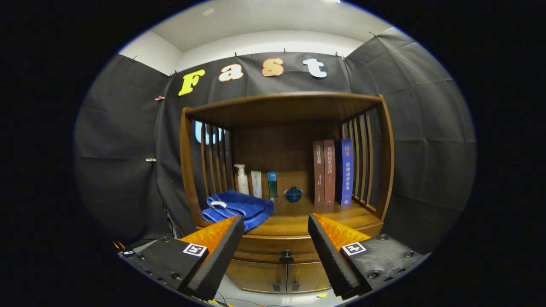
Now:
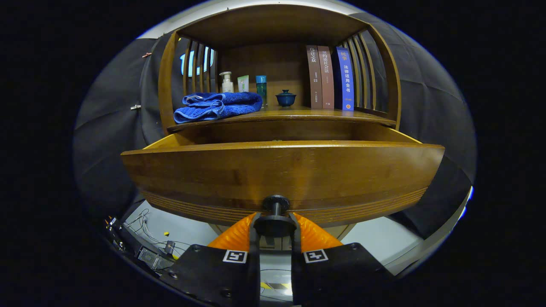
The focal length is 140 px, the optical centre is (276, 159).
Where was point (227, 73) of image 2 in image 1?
[242, 166]
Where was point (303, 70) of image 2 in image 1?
[309, 160]
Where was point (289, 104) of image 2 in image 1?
[296, 200]
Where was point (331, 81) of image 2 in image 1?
[333, 181]
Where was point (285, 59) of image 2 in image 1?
[293, 147]
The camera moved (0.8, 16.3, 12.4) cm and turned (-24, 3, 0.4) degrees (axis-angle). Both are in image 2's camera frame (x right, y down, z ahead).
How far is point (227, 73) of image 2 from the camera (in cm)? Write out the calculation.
Match in image 1: (242, 166)
Lens distortion: too large to triangulate
Depth ≈ 40.2 cm
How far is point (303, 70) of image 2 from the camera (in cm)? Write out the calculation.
Match in image 1: (309, 160)
Lens distortion: too large to triangulate
Depth ≈ 45.6 cm
